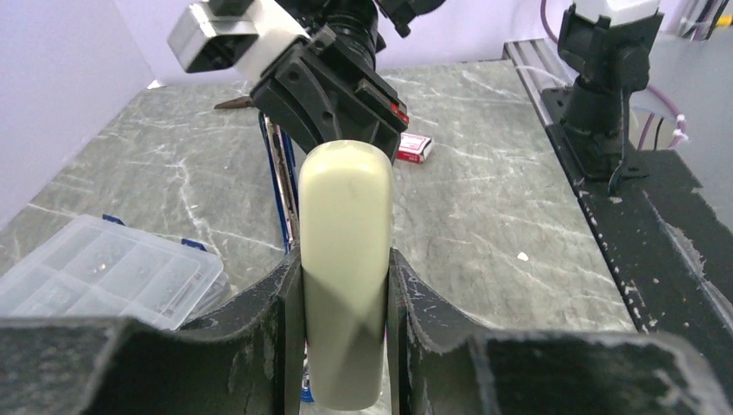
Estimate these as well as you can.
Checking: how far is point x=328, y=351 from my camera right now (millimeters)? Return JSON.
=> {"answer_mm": 124}
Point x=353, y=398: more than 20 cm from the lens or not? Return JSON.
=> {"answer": false}
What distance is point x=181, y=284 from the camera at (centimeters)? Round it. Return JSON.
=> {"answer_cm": 33}
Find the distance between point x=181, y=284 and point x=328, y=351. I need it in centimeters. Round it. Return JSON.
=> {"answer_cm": 26}
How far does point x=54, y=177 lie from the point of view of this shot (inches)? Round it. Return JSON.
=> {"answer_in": 22}
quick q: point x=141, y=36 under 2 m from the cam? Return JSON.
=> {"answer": true}
